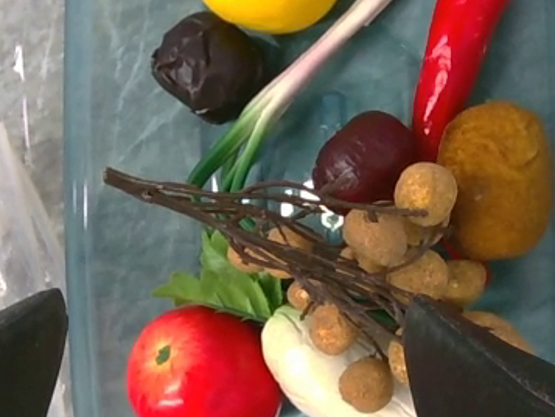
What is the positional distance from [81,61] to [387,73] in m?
0.162

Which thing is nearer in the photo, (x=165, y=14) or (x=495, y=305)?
(x=495, y=305)

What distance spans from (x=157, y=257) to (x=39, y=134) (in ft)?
0.455

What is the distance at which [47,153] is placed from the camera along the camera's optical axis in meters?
0.438

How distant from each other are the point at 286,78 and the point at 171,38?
2.60 inches

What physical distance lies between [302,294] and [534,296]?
113mm

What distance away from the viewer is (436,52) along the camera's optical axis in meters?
0.286

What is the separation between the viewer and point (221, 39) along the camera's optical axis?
31.8 cm

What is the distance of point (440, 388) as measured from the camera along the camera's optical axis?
0.118 meters

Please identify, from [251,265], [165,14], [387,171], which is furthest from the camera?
[165,14]

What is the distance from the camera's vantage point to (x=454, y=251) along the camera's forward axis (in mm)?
259

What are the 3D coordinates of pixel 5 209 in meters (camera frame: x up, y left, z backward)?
(-0.001, 0.207, -0.455)

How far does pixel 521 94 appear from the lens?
29.7 cm

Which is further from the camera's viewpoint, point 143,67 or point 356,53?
point 143,67

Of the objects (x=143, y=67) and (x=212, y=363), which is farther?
(x=143, y=67)

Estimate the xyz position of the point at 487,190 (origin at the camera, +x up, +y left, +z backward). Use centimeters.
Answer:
(0.7, -8.3, -24.6)

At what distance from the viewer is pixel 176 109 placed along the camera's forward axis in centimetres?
38.7

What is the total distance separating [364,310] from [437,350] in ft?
0.392

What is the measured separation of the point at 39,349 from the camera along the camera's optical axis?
0.426 ft

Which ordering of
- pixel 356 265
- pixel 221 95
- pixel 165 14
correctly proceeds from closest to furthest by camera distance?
pixel 356 265 → pixel 221 95 → pixel 165 14

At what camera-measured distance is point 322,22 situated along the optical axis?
33.9cm

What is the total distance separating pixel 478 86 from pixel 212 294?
16.7cm

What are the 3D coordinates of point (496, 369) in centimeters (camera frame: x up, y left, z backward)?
(-2.5, -3.4, -9.6)
